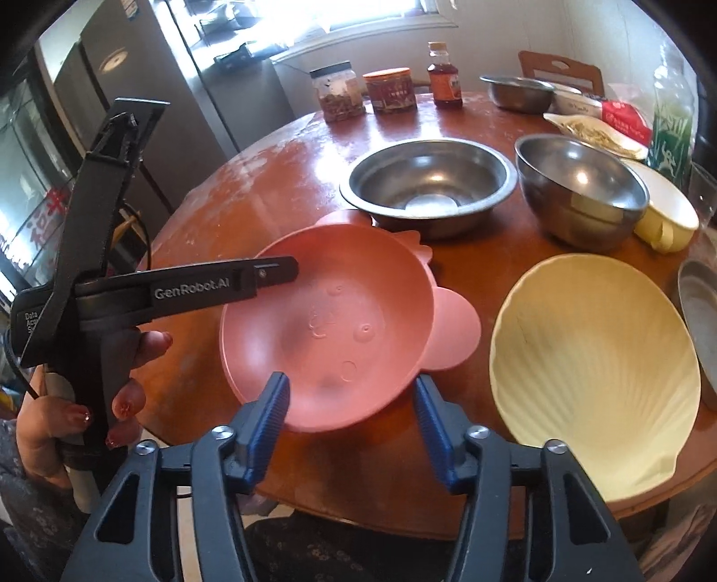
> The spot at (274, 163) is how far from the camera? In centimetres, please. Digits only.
42.9
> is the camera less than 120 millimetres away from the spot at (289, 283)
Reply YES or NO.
NO
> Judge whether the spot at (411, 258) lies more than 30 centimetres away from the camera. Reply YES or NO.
NO
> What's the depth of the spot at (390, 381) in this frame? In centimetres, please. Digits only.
13.4
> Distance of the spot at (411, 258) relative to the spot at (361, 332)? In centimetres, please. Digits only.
5.4
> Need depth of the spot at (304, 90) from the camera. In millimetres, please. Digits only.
1086
